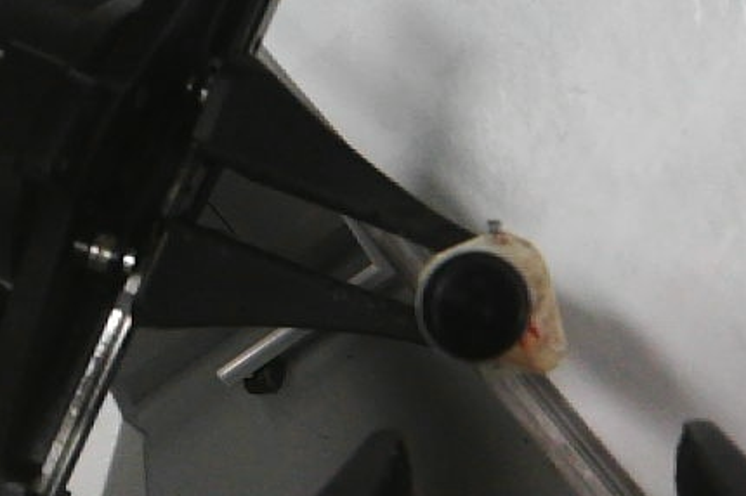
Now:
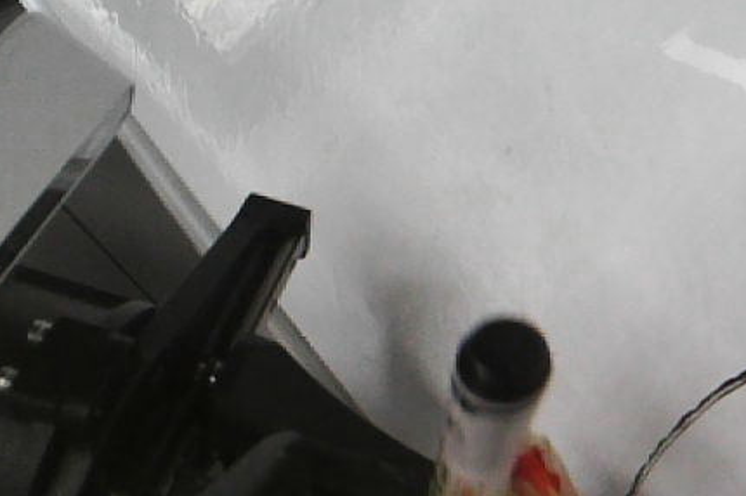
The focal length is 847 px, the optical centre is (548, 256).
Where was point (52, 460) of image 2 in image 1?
moved
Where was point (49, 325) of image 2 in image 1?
moved
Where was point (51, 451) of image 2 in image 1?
moved
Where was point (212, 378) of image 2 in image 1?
moved
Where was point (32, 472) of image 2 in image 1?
moved
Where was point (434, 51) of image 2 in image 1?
out of view
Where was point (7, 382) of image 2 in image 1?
moved
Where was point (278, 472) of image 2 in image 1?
on the gripper
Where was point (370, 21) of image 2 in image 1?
out of view
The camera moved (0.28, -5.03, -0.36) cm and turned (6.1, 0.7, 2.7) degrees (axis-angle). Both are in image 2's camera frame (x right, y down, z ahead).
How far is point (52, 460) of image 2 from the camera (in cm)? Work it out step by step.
In image 1: it moved, so can't triangulate
Estimated depth: about 17.1 cm
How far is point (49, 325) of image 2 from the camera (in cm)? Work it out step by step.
In image 1: it moved, so can't triangulate
Estimated depth: about 17.9 cm
